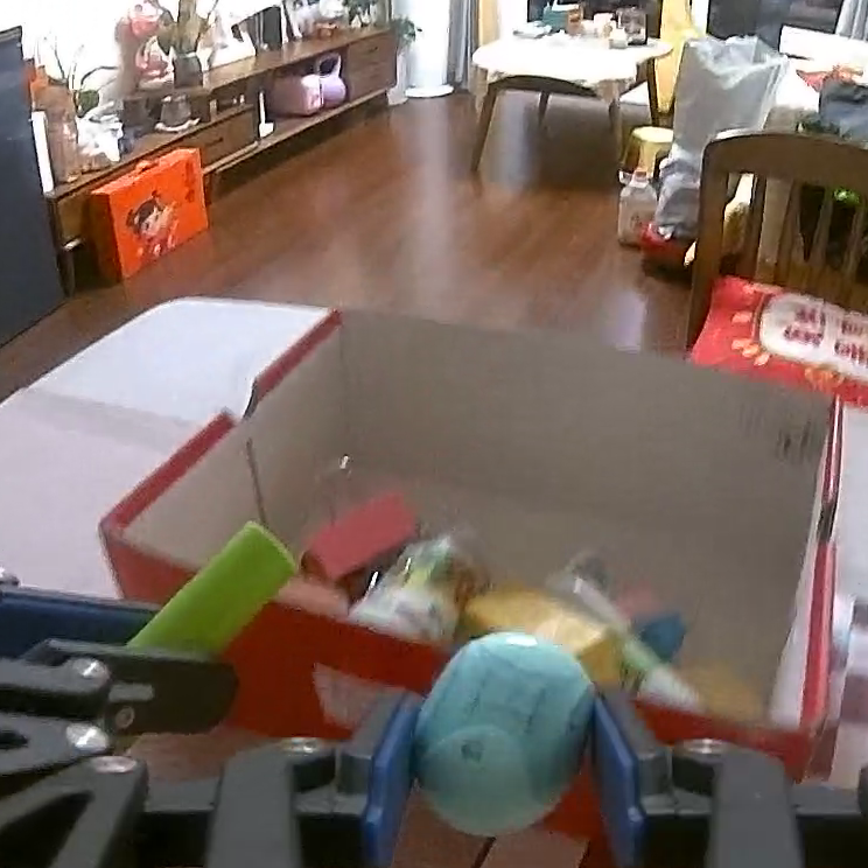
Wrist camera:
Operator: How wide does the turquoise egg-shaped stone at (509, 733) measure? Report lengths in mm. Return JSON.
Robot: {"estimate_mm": 26}
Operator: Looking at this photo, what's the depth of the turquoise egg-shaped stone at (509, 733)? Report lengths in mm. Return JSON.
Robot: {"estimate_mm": 129}
